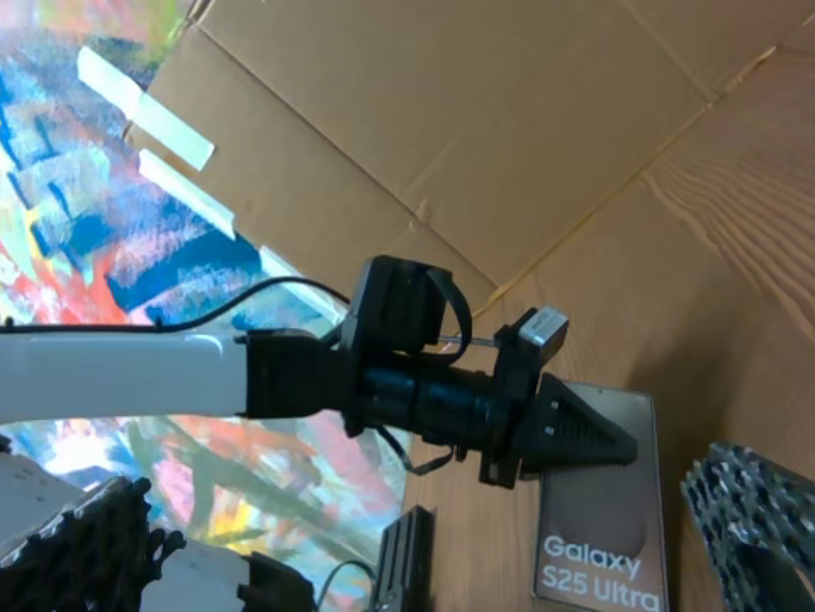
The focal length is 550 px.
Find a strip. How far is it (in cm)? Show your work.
Position in the image: (106, 79)
Edge pixels: (78, 58), (207, 161)
Apparent span = √((207 − 78)² + (161 − 58)²) = 165 px
True span ≈ 23.1 cm
Depth = focal length × true span ÷ apparent span = 550 × 23.1 ÷ 165 = 77.0 cm
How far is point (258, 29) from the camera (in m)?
0.739
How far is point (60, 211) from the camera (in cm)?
92.0
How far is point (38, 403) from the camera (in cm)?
32.5
